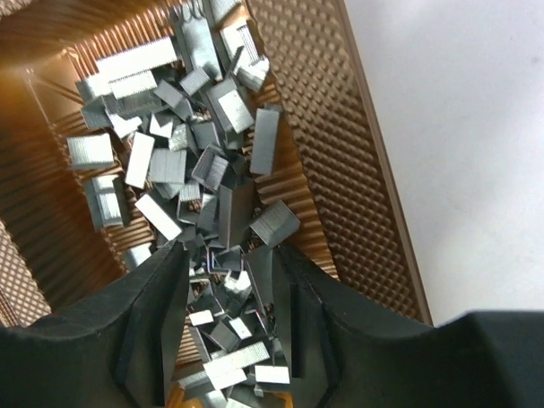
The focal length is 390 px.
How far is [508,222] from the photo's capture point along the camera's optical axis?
0.153 meters

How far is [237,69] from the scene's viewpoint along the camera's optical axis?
13.4 centimetres

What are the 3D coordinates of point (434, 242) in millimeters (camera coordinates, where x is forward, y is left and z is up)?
(157, -63, -15)

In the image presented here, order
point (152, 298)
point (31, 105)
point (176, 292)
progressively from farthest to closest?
1. point (31, 105)
2. point (176, 292)
3. point (152, 298)

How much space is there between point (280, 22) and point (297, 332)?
0.076 m

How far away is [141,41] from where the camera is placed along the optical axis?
0.447 feet

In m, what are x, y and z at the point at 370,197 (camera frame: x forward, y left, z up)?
(0.110, -0.027, 0.002)

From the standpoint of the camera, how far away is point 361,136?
0.344 feet

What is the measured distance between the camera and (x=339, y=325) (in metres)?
0.071

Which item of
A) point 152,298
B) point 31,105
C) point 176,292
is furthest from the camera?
point 31,105

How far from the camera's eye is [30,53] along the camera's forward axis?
0.134m

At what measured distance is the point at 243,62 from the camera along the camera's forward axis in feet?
0.434

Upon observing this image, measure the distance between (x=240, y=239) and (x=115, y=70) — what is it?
0.248ft

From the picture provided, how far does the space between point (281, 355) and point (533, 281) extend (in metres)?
0.103

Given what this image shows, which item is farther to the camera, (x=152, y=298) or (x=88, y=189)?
(x=88, y=189)

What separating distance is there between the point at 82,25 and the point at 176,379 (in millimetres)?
152

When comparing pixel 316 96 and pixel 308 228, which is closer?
pixel 316 96

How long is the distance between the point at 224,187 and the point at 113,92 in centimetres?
5.3

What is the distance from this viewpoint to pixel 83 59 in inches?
5.57

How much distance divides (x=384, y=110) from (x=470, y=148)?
34 mm

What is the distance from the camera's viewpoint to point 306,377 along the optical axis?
0.087 metres

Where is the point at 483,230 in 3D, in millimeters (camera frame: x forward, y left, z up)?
(155, -80, -10)

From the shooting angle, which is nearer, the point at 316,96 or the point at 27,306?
the point at 316,96
